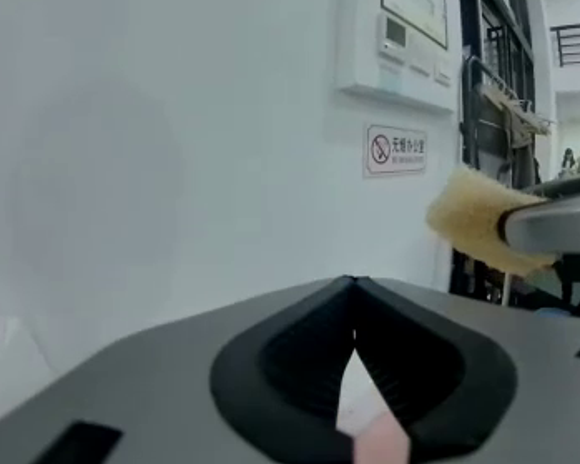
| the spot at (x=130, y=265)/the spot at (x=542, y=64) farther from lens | The spot at (x=542, y=64). |
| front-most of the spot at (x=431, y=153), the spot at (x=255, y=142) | The spot at (x=255, y=142). |
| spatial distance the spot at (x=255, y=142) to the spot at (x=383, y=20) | 34 centimeters. |
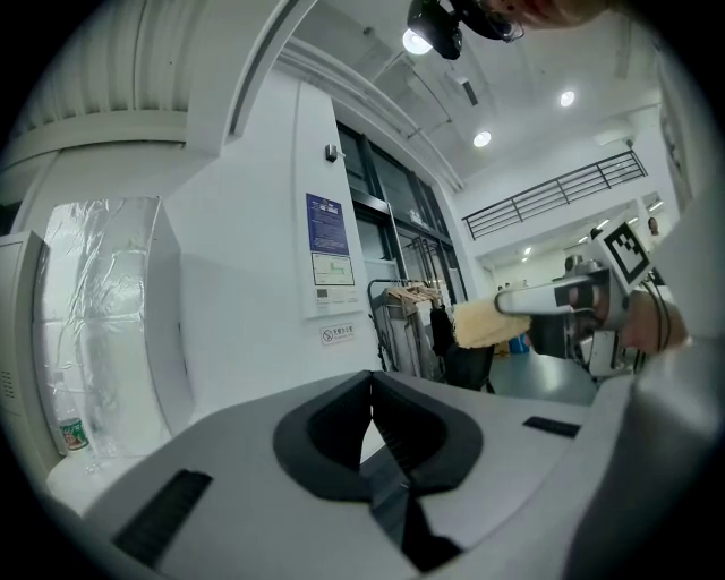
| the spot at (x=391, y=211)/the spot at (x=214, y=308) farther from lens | The spot at (x=391, y=211). |
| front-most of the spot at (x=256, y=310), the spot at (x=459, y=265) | The spot at (x=256, y=310). |
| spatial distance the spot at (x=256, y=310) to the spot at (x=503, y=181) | 639 centimeters. |
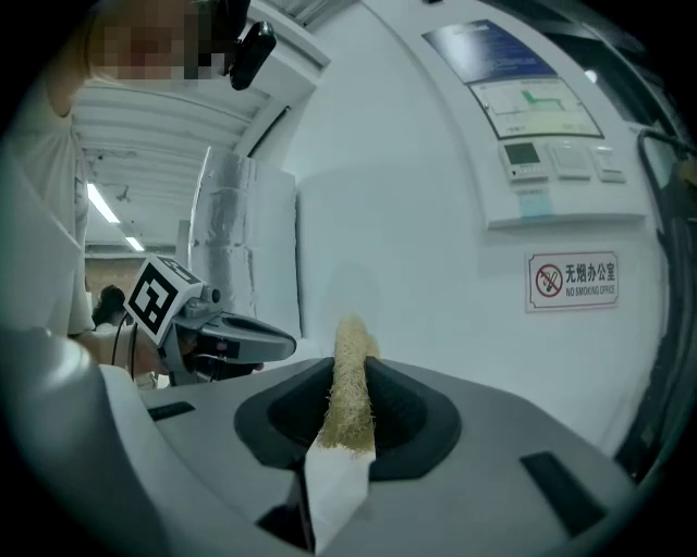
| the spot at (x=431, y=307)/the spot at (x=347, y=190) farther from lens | The spot at (x=347, y=190). |
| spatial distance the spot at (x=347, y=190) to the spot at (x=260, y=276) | 39 centimeters. |
